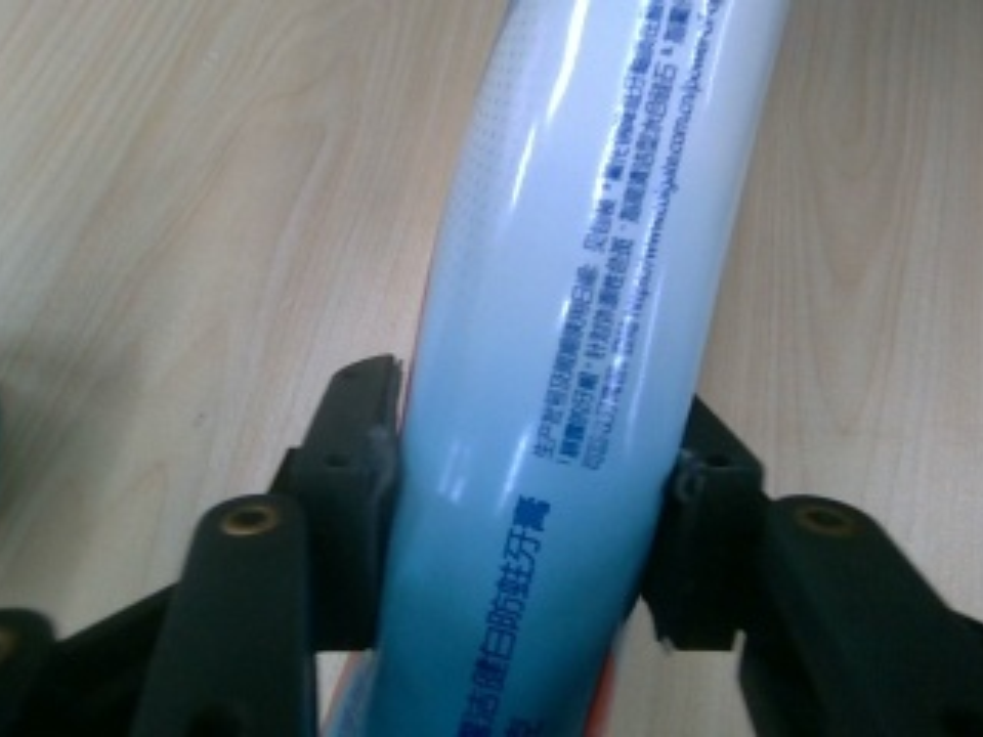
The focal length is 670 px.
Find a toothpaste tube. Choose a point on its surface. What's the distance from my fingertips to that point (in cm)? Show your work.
Where the fingertips would meet: pixel (493, 413), depth ≈ 11.4 cm
Toothpaste tube: pixel (591, 207), depth ≈ 7.4 cm
Forward = object depth − fingertip depth = 7.4 − 11.4 = -4.0 cm
Right of the fingertips ≈ 0.8 cm
Down from the fingertips ≈ -2.5 cm
Straight-line distance = √(forward² + right² + down²) = √((-4.0)² + 0.8² + (-2.5)²) = 4.8 cm
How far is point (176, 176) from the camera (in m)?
0.205
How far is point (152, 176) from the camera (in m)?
0.205
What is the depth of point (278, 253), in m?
0.195
